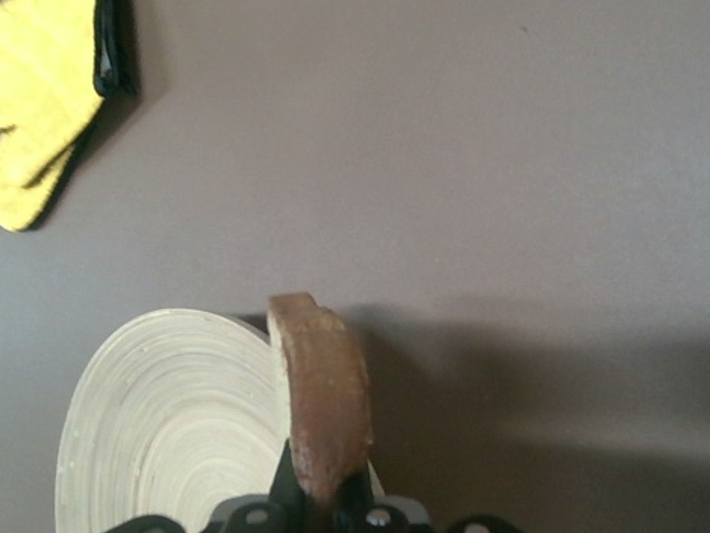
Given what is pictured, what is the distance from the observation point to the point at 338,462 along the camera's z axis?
134 mm

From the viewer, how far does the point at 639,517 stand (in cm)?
22.4

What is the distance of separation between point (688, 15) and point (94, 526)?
0.46 meters

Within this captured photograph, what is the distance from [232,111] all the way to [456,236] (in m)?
0.18

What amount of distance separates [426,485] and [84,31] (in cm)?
41.2

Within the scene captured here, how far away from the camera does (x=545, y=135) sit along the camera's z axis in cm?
24.9

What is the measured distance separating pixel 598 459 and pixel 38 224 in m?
0.51

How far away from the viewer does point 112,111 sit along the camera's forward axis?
464 millimetres

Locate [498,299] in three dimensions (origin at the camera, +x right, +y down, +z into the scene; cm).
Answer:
(6.5, 1.5, 26.1)

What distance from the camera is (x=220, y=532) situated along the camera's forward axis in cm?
11.5

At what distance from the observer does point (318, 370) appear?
14.2cm

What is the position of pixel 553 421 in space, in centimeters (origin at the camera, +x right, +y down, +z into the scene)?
(8.4, 6.6, 24.5)

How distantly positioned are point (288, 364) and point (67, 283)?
430 mm

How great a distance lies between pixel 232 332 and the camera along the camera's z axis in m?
0.31

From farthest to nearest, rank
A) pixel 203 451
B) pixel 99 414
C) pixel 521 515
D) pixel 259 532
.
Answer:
1. pixel 99 414
2. pixel 203 451
3. pixel 521 515
4. pixel 259 532

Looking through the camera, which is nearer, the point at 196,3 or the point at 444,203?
the point at 444,203

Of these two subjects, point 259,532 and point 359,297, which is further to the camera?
point 359,297

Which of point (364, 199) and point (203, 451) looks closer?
point (364, 199)

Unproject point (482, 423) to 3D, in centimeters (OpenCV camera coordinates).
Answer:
(5.8, 7.1, 26.6)

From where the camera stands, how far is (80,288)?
1.612ft

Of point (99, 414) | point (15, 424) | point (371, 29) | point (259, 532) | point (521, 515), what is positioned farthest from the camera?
point (15, 424)

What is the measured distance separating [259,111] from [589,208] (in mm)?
209

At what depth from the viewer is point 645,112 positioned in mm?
224
